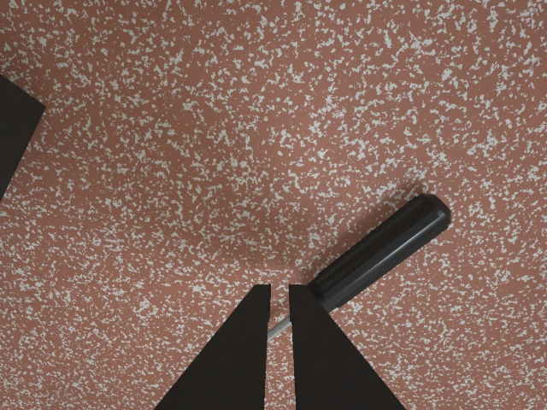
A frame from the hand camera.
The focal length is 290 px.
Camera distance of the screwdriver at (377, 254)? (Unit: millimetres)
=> 123
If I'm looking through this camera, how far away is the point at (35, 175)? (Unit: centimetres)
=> 13.9
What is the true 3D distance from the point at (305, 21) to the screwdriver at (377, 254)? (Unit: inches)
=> 3.8
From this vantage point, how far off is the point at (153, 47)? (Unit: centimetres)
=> 11.9
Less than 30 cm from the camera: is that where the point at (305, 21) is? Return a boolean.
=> true
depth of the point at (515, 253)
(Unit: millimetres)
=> 138
